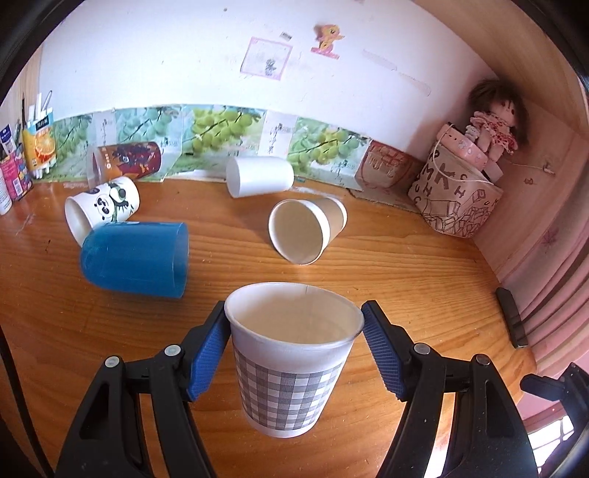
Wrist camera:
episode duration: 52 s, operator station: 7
Is the grey-checked paper cup seen at (291, 371) in front of point (173, 129), as seen from the camera?
yes
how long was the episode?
The episode lasted 52 s.
Which is the closer of the two, point (474, 178) or point (463, 242)?
point (474, 178)
Depth estimate for point (448, 211), please. (Unit: mm) Number only.
390
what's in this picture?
A wrist or hand-held gripper camera view of a wooden tabletop with several cups lying on their sides and one paper cup between the gripper's jaws.
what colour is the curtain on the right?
Pink
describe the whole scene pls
A two-jawed black gripper is around a paper cup over a wood-grain table, with more cups lying on their sides behind it. Pictures of green leaves run along the bottom of the white wall, and pens and markers stand at the left edge. On the right there's a doll above a patterned container, next to a pink curtain.
